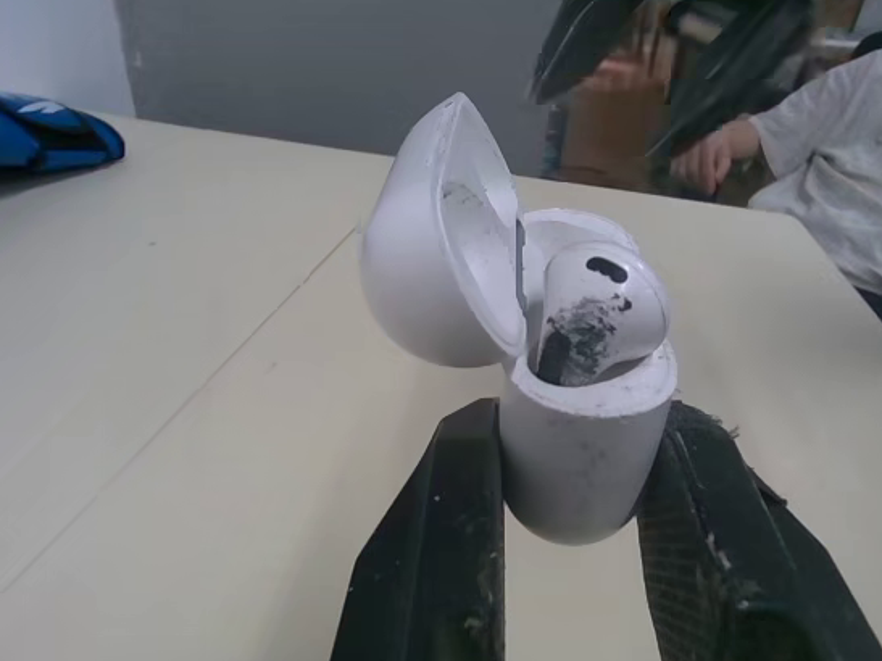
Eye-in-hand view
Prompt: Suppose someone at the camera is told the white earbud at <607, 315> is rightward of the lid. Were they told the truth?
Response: yes

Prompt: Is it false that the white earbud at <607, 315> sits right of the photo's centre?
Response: no

